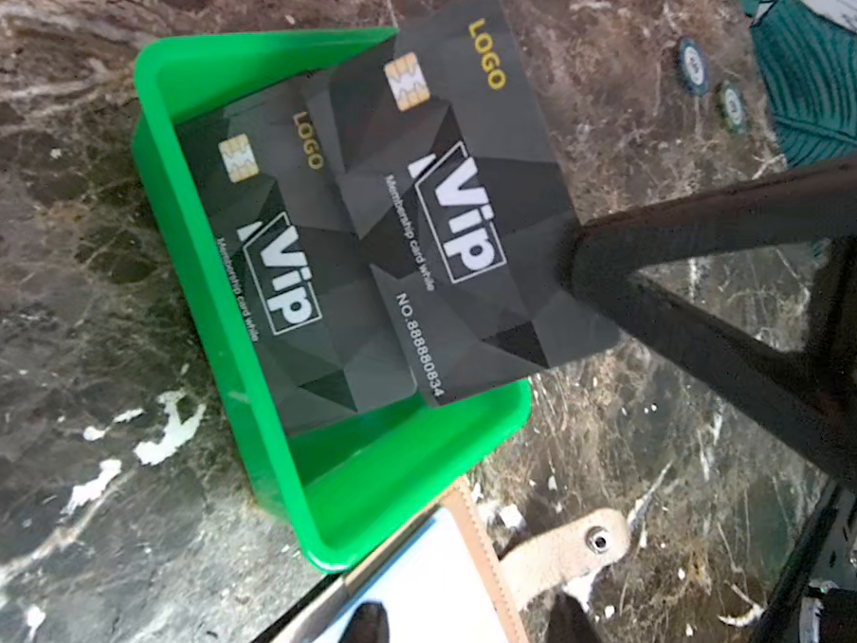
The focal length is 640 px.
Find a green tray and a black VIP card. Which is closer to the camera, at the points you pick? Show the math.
Green tray: pixel (351, 478), depth ≈ 20.1 cm
Black VIP card: pixel (427, 114), depth ≈ 15.5 cm
Comparison: 15.5 < 20.1
Closer to the camera: black VIP card
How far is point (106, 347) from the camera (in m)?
0.17
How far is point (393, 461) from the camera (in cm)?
20.6
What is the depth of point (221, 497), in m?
0.18
